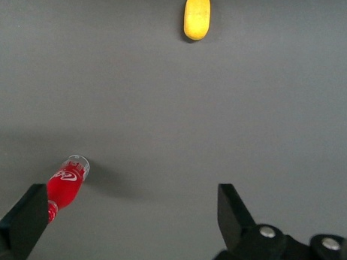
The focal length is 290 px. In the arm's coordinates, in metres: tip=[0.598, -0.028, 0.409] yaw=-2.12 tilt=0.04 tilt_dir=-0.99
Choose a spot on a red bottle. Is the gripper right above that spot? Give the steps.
Red bottle: pixel (65, 185)
Going straight down, the gripper lands at: (140, 97)
Offset right in the picture ≈ -0.125 m
Offset up in the picture ≈ -0.128 m
Picture right, in the arm's axes = (cos(yaw), sin(yaw)) = (cos(-2.12), sin(-2.12)) = (-0.522, -0.853)
Picture up, in the arm's axes = (-sin(yaw), cos(yaw)) = (0.853, -0.522)
Move = offset right × picture right + offset up × picture up = -0.125 × (-0.522, -0.853) + (-0.128) × (0.853, -0.522) = (-0.044, 0.173) m
Target = tip + move = (0.598, -0.028) + (-0.044, 0.173) = (0.554, 0.145) m
Length of the move = √((-0.044)² + 0.173²) = 0.179 m
Lined up (within 0.02 m)? 0.179 ≥ 0.02, so no
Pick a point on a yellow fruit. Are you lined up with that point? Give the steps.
Yellow fruit: pixel (197, 15)
Going straight down, the gripper lands at: (140, 97)
Offset right in the picture ≈ 0.105 m
Offset up in the picture ≈ 0.150 m
Picture right, in the arm's axes = (cos(yaw), sin(yaw)) = (cos(-2.12), sin(-2.12)) = (-0.522, -0.853)
Picture up, in the arm's axes = (-sin(yaw), cos(yaw)) = (0.853, -0.522)
Move = offset right × picture right + offset up × picture up = 0.105 × (-0.522, -0.853) + 0.150 × (0.853, -0.522) = (0.073, -0.168) m
Target = tip + move = (0.598, -0.028) + (0.073, -0.168) = (0.671, -0.196) m
Length of the move = √(0.073² + (-0.168)²) = 0.183 m
Lined up (within 0.02 m)? 0.183 ≥ 0.02, so no
